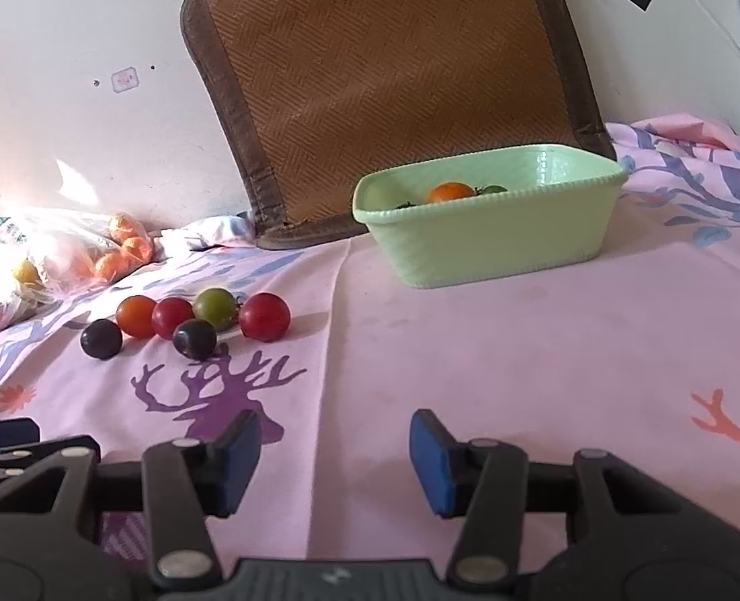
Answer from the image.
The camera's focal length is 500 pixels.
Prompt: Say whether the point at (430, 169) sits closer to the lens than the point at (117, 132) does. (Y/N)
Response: Y

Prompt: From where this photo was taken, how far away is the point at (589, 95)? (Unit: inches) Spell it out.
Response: eighteen inches

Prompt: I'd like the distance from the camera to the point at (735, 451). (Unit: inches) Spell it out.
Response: five inches

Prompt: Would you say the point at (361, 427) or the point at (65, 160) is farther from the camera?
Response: the point at (65, 160)

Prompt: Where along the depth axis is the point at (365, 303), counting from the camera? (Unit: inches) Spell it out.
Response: eleven inches

